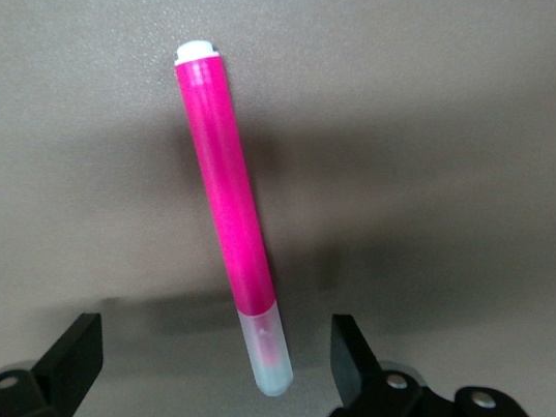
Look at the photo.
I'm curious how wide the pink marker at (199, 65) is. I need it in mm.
15 mm.
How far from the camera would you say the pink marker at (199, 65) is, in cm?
12.5 cm.
